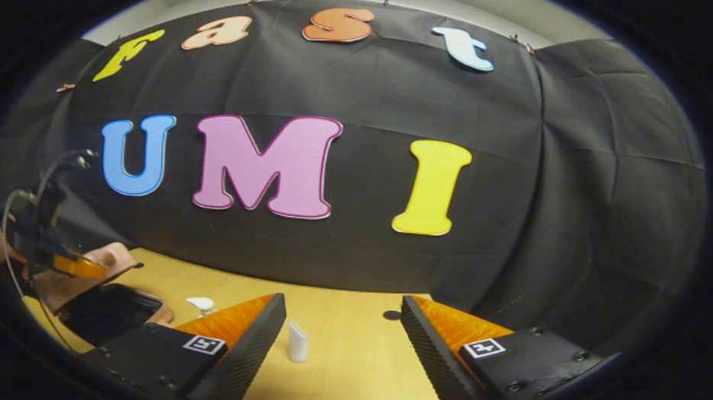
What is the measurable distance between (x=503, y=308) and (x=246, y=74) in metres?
1.166

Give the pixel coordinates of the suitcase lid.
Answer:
(109, 258)

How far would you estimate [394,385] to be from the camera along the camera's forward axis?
30.1cm

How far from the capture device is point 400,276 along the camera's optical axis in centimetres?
64.9

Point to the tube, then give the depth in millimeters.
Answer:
(297, 342), 328 millimeters

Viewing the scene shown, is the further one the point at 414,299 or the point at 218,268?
the point at 218,268

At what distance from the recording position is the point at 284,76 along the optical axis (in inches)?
19.15

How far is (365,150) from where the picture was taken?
54.8 cm

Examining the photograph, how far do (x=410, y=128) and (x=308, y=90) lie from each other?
27.5cm

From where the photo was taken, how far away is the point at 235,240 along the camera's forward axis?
1.946ft

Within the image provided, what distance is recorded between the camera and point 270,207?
56.8cm

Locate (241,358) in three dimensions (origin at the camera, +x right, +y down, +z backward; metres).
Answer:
(-0.045, 0.070, -0.059)

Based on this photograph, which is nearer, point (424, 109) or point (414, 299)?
point (414, 299)

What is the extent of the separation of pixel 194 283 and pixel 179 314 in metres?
0.186

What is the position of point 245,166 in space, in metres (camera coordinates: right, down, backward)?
(-0.279, -0.104, -0.533)

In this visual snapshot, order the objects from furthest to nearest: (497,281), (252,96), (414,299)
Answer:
1. (497,281)
2. (252,96)
3. (414,299)

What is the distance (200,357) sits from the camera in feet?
0.150

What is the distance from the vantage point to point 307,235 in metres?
0.599

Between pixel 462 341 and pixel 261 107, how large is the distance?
0.617 meters
